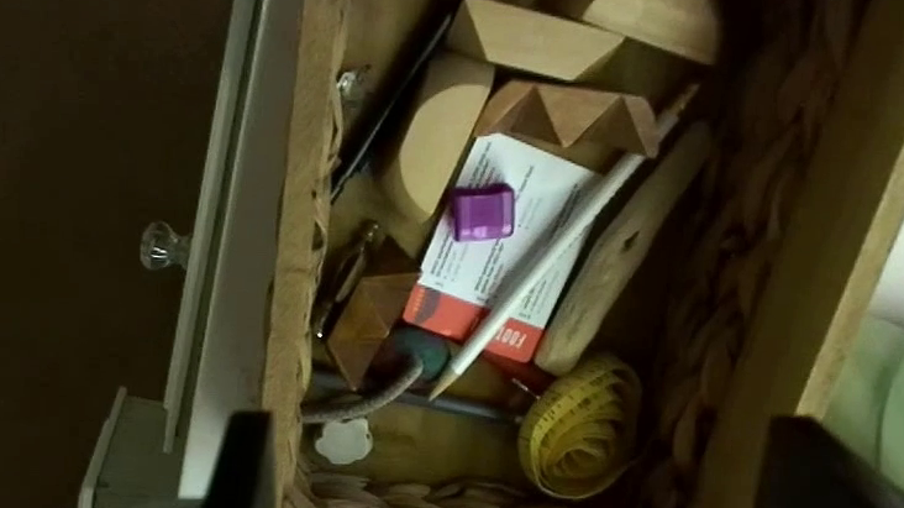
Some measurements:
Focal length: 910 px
[request] What width must the gripper clear to close on the rolled yellow tape measure located at [576, 434]?
[reply] 2.7 inches
[request] Distance of the white pencil located at [534, 275] from the lens?
[reply] 15.7 inches
[request] Give me the range from the camera to the rolled yellow tape measure located at [576, 434].
[reply] 16.5 inches
